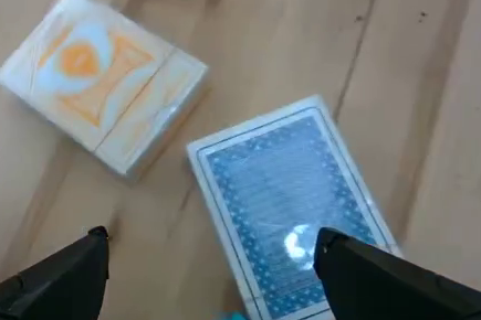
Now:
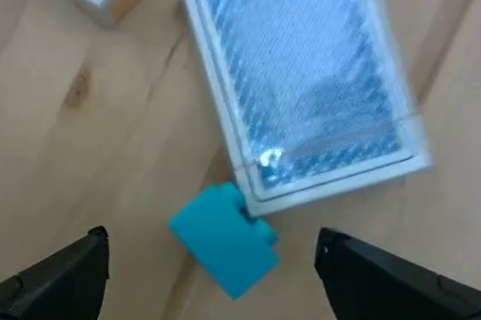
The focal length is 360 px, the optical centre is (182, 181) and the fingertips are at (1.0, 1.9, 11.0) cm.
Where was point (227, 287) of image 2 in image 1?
out of view
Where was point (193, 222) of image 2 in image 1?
out of view
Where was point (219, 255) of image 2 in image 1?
out of view
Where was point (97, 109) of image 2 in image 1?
[127, 250]
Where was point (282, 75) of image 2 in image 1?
[276, 218]
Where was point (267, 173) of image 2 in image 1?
[273, 305]
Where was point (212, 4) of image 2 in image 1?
[213, 166]
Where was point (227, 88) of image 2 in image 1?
[230, 230]
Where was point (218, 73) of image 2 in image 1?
[222, 217]
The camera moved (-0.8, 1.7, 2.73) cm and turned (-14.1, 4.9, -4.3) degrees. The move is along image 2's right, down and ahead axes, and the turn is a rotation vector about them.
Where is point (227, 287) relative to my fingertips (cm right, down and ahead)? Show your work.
Match in image 1: out of view, so can't triangulate
Estimated depth ≈ 10.9 cm
Right of the camera = (x - centre x) * depth / focal length = (227 - 182) * 10.9 / 360 = 1.4 cm
Down from the camera = (y - centre y) * depth / focal length = (287 - 181) * 10.9 / 360 = 3.2 cm
From the fingertips = (right, down, depth) - fingertips = (1.4, 3.2, 10.9) - (1.0, 1.9, 11.0) = (0.4, 1.3, -0.1) cm
Would the fingertips close on that exact spot? maybe
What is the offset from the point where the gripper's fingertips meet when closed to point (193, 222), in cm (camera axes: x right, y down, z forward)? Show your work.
Match in image 1: out of view, so can't triangulate
Estimated depth ≈ 11.0 cm
Right of the camera = (x - centre x) * depth / focal length = (193 - 182) * 11.0 / 360 = 0.3 cm
Down from the camera = (y - centre y) * depth / focal length = (222 - 181) * 11.0 / 360 = 1.3 cm
From the fingertips = (right, down, depth) - fingertips = (0.3, 1.3, 11.0) - (1.0, 1.9, 11.0) = (-0.7, -0.6, 0.0) cm
Would the fingertips close on that exact spot? yes
